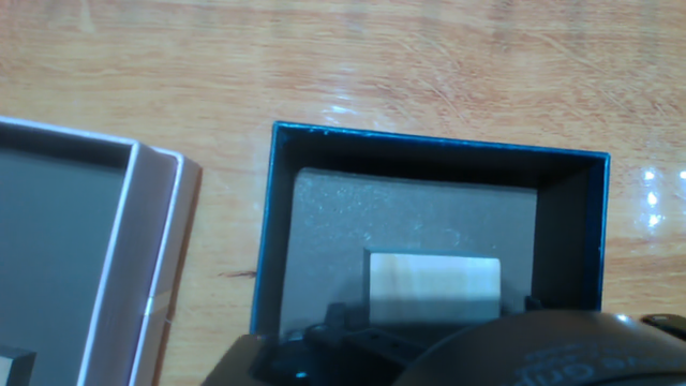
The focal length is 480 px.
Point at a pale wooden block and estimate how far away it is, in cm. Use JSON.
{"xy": [440, 290], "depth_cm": 21.0}
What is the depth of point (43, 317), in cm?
26.7
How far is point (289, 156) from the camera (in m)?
0.251
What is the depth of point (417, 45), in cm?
29.5
